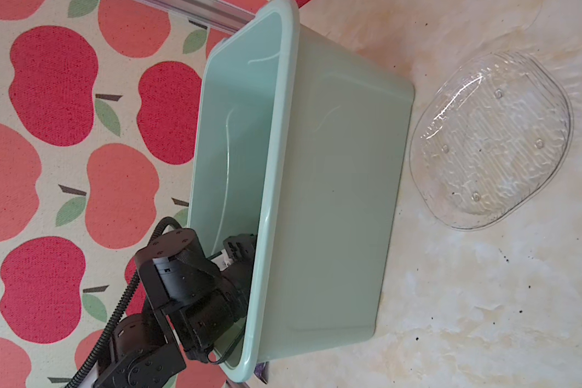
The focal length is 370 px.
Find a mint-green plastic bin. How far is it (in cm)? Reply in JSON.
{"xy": [305, 113], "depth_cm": 34.7}
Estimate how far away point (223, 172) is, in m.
0.563
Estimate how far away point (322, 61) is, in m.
0.352
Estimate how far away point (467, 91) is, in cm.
37.6
